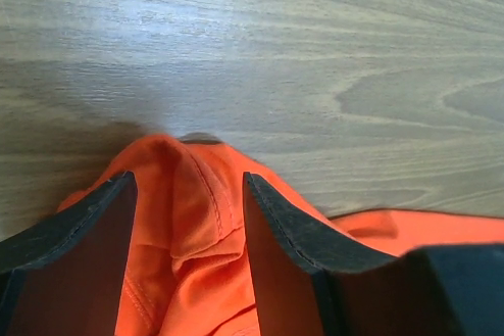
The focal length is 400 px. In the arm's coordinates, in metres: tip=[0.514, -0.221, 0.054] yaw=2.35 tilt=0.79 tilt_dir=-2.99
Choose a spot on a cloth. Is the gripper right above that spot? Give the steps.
Cloth: pixel (186, 319)
Going straight down, the gripper lands at: (168, 166)
Gap right in the image ≈ 0.004 m
Gap up in the image ≈ -0.074 m
Image right, in the arm's axes = (cos(yaw), sin(yaw)) = (cos(2.35), sin(2.35)) = (-0.703, 0.711)
Image up, in the arm's axes = (-sin(yaw), cos(yaw)) = (-0.711, -0.703)
Move = gap right × image right + gap up × image up = 0.004 × (-0.703, 0.711) + (-0.074) × (-0.711, -0.703) = (0.050, 0.055) m
Goal = tip + move = (0.514, -0.221) + (0.050, 0.055) = (0.564, -0.166) m
Length of the move = √(0.050² + 0.055²) = 0.074 m
Lined up (within 0.02 m)? 0.074 ≥ 0.02, so no
